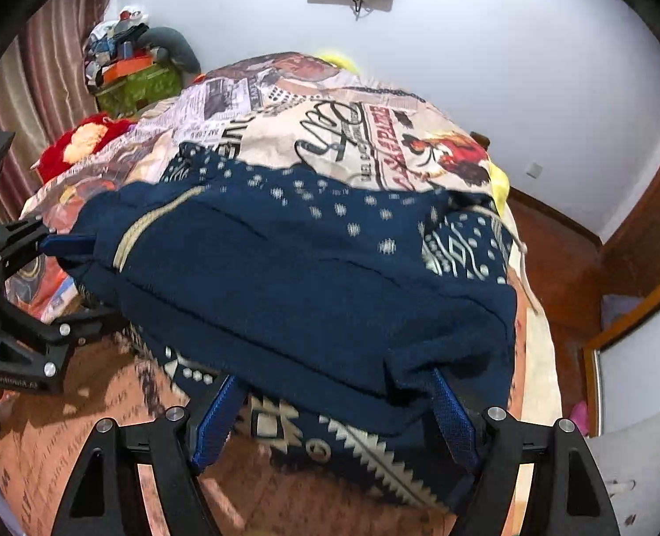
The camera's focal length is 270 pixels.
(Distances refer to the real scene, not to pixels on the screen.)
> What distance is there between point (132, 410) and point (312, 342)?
118 millimetres
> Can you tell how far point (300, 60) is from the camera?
585 millimetres
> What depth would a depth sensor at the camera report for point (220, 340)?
110 millimetres
